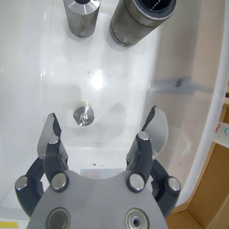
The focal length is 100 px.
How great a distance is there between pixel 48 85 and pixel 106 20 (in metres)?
0.128

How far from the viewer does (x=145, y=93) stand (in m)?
0.183

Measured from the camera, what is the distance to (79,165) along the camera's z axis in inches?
7.31

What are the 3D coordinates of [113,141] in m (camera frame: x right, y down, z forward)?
(-0.004, 0.049, 0.191)

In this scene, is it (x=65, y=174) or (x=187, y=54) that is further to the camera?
(x=187, y=54)

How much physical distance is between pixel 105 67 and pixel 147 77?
73mm

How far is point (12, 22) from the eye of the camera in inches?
4.14

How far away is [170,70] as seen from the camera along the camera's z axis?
5.66 inches

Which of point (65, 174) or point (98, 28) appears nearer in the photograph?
point (65, 174)

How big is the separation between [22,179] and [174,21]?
0.782ft

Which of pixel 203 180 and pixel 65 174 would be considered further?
pixel 203 180

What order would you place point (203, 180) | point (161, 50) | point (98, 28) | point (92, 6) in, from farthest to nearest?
point (203, 180) > point (161, 50) > point (98, 28) > point (92, 6)

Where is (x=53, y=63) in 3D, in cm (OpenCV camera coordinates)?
(-8.8, -7.3, 13.5)

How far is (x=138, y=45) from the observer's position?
16.2 centimetres

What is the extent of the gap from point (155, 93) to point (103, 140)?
0.389 ft

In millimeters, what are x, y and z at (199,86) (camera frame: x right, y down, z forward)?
(85, -28, 107)

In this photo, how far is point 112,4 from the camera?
0.451 ft

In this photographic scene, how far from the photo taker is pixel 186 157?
11.8cm

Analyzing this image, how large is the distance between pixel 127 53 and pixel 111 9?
0.219ft

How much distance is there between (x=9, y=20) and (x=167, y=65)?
0.222m

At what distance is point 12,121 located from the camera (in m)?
0.135

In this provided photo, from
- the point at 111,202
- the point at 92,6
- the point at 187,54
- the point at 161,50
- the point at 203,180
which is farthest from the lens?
the point at 203,180

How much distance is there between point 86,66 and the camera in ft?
0.490
